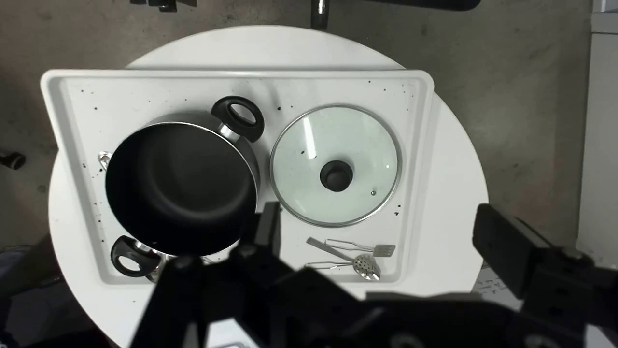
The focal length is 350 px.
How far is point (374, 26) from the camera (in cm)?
135.5
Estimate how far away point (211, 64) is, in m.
0.60
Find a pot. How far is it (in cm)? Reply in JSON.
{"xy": [181, 168], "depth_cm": 68.1}
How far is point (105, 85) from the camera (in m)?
0.61
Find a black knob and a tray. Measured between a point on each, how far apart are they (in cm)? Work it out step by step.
Black knob: at (335, 173), depth ≈ 63.6 cm
Tray: at (102, 102), depth ≈ 62.3 cm
Gap in the image plane ≈ 43.0 cm
Depth gap = 63.6 - 62.3 = 1.3 cm
Straight-line distance = √(gap in the image plane² + depth gap²) = √(43.0² + 1.3²) = 43.0 cm
